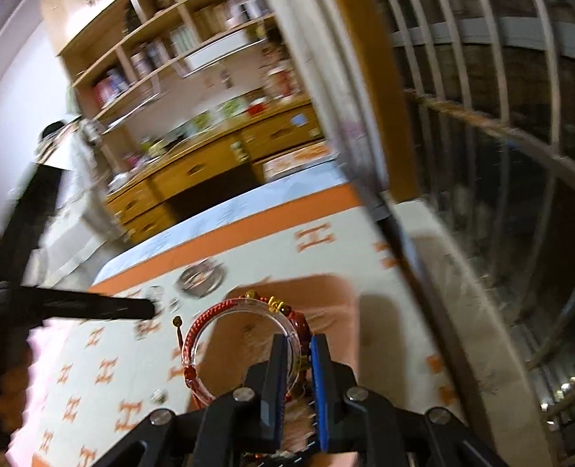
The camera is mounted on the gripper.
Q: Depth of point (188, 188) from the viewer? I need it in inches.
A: 48.2
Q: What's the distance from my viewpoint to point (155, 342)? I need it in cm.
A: 31.1
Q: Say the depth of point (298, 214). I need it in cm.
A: 41.5
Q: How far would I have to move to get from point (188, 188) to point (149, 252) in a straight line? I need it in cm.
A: 74.1
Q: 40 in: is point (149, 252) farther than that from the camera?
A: no
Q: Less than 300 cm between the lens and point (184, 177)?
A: yes
